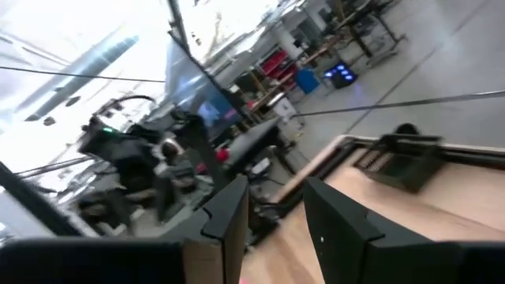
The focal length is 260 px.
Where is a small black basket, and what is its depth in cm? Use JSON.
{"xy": [400, 162], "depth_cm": 55.4}
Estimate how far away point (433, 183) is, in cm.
44.9
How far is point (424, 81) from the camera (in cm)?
293.9
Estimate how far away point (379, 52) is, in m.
4.699
